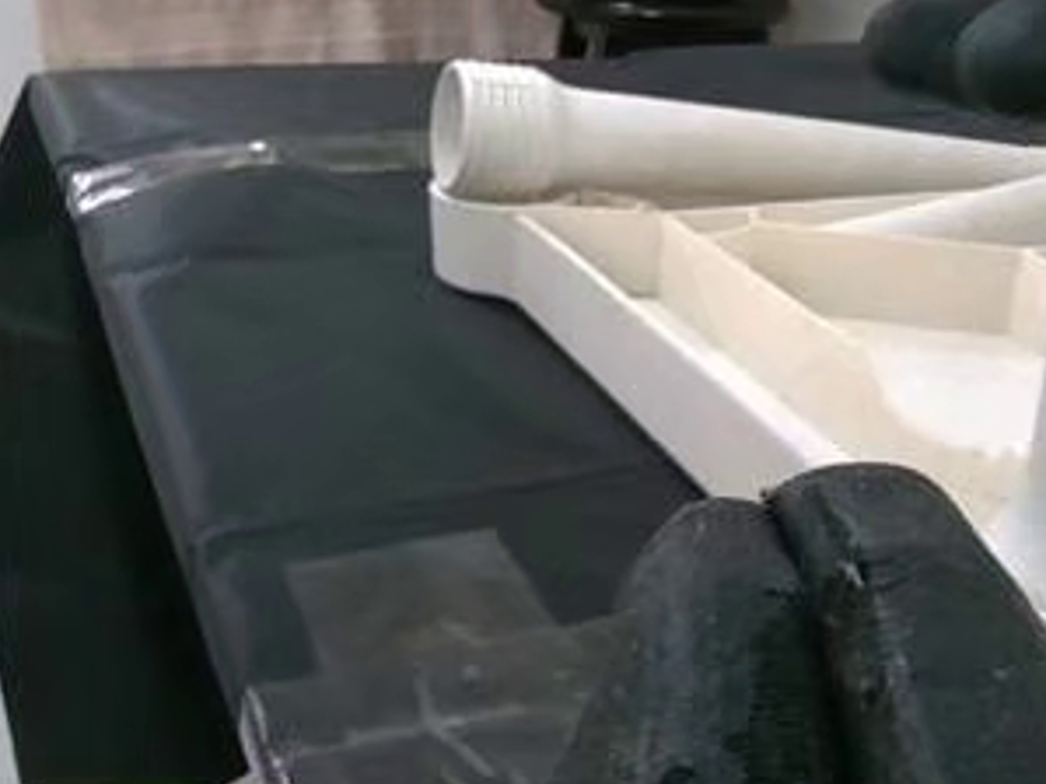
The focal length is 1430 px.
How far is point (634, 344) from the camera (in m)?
0.443
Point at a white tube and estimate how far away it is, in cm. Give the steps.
Location: (519, 138)
Edge pixels: (433, 126), (962, 185)
Span in pixels = √((962 − 433)² + (185 − 126)²) = 532 px
Physical span ≈ 21.5 cm
Depth = focal length × physical span ÷ span in pixels = 1430 × 21.5 ÷ 532 = 57.8 cm
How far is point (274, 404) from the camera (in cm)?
44.5
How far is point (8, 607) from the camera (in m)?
0.936
